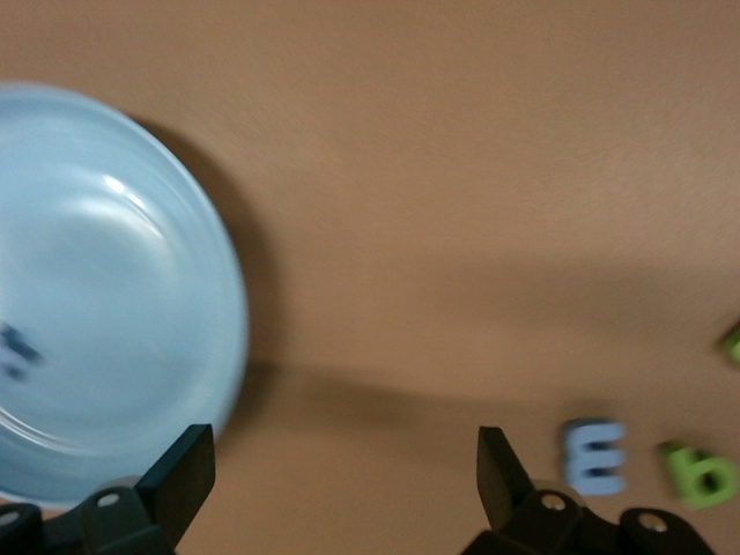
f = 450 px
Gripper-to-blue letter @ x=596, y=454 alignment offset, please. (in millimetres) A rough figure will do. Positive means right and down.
[+118, +25]

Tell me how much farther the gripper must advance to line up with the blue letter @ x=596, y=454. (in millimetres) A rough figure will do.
49

